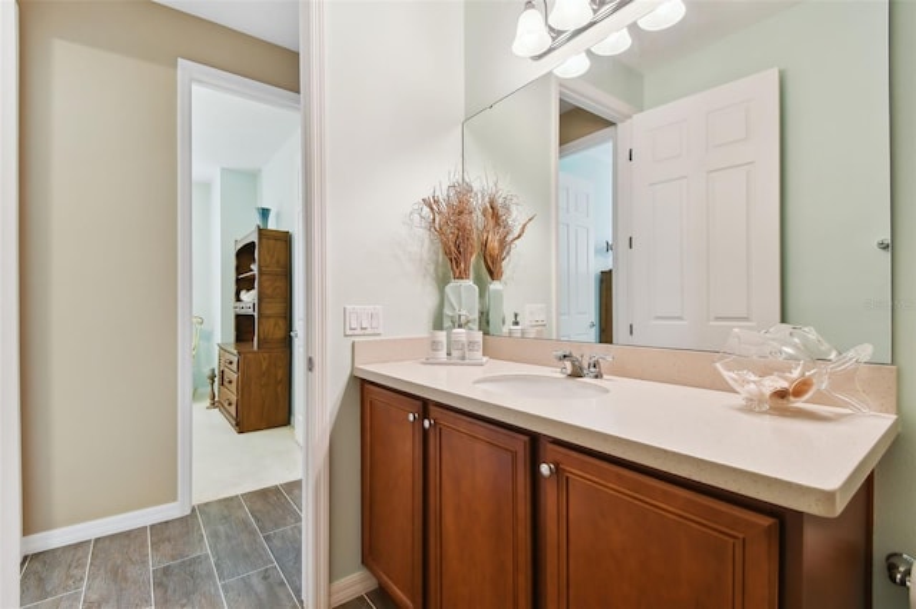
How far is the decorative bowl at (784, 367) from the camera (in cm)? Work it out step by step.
Endpoints: (716, 357), (869, 360)
True size ~ 33.4 cm
Apparent size = sqrt((869 - 716)**2 + (360 - 357)**2) = 153 px
Focal length ~ 410 px
Depth = focal length * true size / apparent size = 410 * 33.4 / 153 = 89.5 cm
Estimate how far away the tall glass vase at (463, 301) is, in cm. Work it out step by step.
Endpoints: (461, 279), (461, 327)
True size ~ 20.7 cm
Apparent size = 327 - 279 = 48 px
Depth = focal length * true size / apparent size = 410 * 20.7 / 48 = 176.8 cm
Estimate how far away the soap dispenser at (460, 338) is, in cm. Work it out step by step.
Endpoints: (460, 310), (459, 360)
True size ~ 20.0 cm
Apparent size = sqrt((460 - 459)**2 + (360 - 310)**2) = 50 px
Depth = focal length * true size / apparent size = 410 * 20.0 / 50 = 164.0 cm
